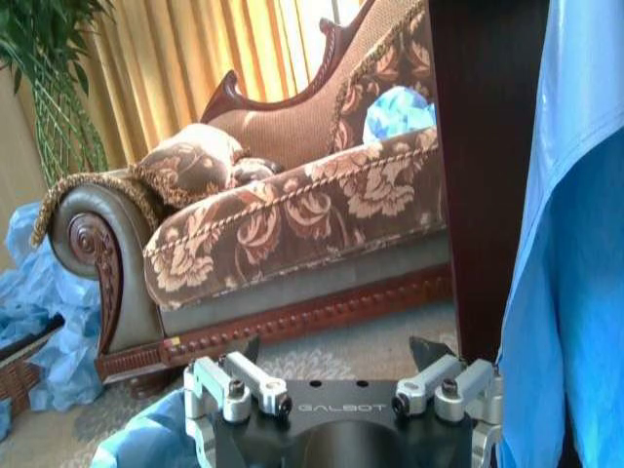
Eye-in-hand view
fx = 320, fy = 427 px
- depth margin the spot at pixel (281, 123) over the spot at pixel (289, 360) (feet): 2.1
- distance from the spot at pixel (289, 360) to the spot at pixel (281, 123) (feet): 3.4
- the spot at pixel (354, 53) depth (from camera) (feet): 5.7
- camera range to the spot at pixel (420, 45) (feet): 4.8
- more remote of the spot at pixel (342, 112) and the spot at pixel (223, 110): spot at pixel (223, 110)
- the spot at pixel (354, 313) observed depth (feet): 3.4
